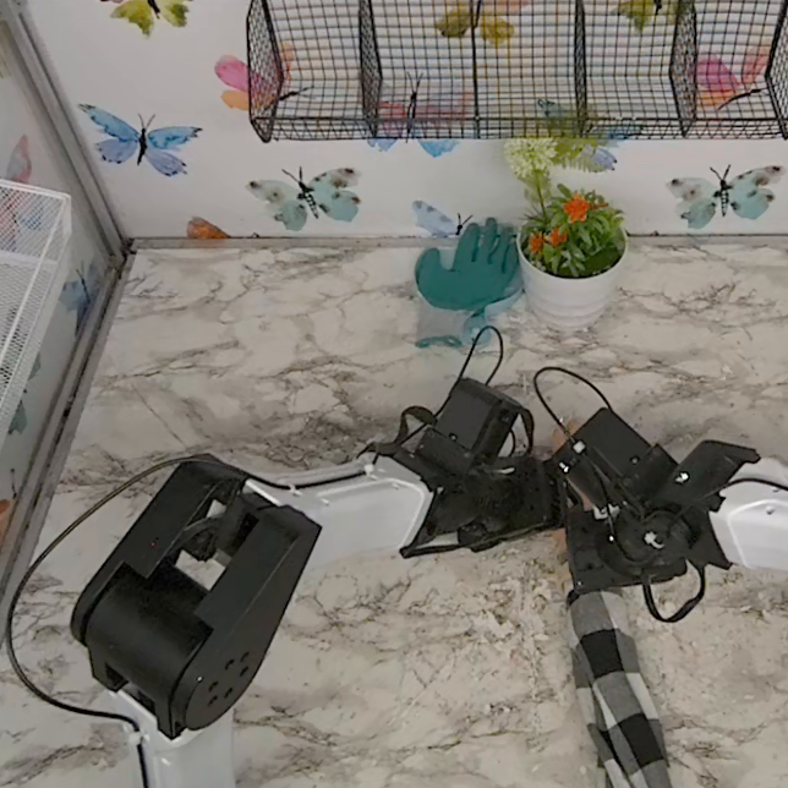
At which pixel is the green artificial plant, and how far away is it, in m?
(570, 231), 1.001 m
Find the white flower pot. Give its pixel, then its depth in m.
(559, 300), 1.090 m
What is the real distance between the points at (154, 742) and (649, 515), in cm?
34.5
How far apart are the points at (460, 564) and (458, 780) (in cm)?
20.3
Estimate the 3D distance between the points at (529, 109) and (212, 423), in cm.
52.6
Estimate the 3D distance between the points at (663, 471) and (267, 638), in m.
0.320
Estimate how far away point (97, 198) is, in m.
1.192
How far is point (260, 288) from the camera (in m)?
1.194
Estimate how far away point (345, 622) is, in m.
0.907
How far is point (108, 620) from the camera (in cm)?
50.6
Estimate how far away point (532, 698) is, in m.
0.862
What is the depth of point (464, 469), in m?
0.765
